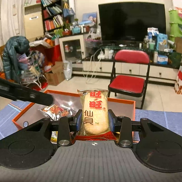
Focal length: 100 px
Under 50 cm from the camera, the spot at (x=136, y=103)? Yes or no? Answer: no
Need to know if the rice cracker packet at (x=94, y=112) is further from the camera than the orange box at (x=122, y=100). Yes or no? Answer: no
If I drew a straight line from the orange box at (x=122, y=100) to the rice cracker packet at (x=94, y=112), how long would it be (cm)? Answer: 14.4 cm
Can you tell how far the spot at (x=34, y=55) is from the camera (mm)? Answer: 1291 mm
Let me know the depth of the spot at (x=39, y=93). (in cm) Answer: 12.9 cm
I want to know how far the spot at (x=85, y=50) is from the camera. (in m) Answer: 1.548 m
